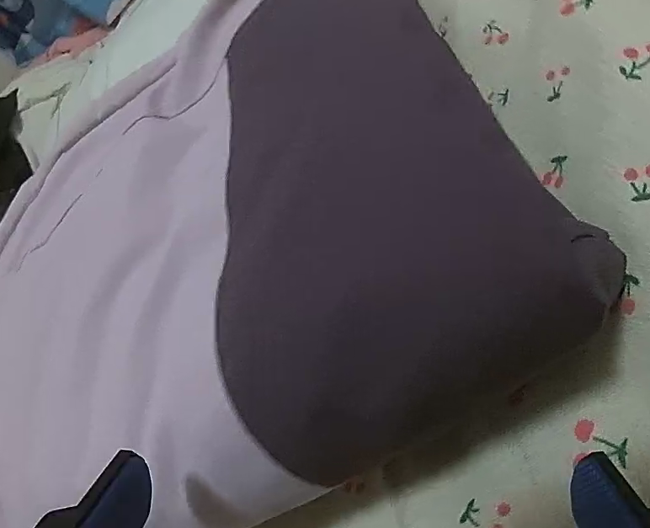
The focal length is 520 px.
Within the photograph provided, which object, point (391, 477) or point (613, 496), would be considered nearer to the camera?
point (613, 496)

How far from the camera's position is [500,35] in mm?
167

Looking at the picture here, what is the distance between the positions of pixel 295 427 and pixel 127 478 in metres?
0.037

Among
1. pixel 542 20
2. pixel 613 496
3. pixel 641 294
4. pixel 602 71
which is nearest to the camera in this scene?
pixel 613 496

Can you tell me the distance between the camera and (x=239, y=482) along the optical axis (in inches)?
4.47

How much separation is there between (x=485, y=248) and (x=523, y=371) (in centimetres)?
2.6

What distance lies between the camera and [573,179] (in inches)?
4.80

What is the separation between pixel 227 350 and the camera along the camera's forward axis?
0.111m

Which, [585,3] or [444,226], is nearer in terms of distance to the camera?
[444,226]

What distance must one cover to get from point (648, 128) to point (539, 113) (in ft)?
0.112

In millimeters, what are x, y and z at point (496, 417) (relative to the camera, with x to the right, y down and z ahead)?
(41, 36, 116)

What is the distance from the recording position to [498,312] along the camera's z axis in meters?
0.089

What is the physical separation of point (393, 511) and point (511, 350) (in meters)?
0.061

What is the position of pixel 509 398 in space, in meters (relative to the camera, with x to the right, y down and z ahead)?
(0.044, 0.032, 0.115)

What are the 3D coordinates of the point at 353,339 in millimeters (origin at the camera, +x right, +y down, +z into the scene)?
(5, 14, 98)

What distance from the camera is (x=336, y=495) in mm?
139

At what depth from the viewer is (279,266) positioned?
0.111 metres

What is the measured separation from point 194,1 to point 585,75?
68.0cm

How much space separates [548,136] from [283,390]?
9.8 cm

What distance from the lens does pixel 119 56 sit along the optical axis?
0.779 meters

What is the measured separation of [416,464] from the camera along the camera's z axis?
12.6 cm

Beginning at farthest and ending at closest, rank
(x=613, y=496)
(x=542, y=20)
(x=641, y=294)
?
(x=542, y=20) > (x=641, y=294) > (x=613, y=496)
